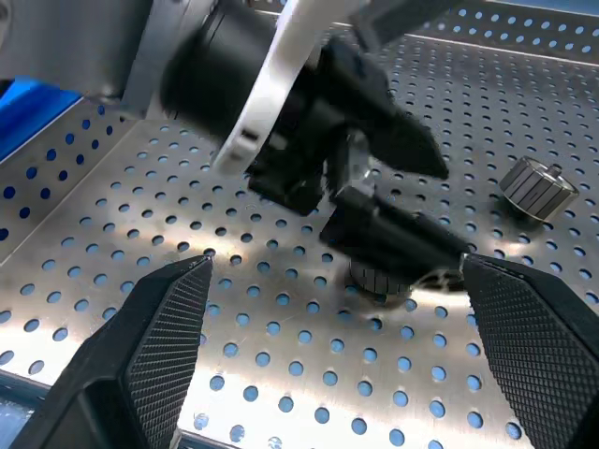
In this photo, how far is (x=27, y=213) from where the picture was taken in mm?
208

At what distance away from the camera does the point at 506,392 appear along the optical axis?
0.267 ft

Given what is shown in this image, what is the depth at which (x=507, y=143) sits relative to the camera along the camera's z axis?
11.79 inches

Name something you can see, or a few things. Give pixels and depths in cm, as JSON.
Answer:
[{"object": "steel tray", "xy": [112, 233], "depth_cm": 21.7}]

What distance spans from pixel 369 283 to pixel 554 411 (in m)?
0.127

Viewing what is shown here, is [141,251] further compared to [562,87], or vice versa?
[562,87]

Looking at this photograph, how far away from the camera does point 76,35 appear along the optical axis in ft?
0.319

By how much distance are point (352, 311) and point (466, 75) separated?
297 mm

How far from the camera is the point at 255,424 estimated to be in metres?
0.156

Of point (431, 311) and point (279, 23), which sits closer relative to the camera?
point (279, 23)

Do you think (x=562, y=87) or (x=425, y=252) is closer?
(x=425, y=252)

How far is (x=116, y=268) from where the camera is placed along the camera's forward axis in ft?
0.661

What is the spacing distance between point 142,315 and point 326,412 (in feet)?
0.395

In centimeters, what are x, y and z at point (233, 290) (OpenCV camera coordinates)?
(-3.3, 3.5, 19.7)

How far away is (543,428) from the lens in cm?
6.9

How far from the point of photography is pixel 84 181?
240 mm

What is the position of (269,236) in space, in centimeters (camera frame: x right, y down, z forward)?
(-1.6, 0.7, 22.2)
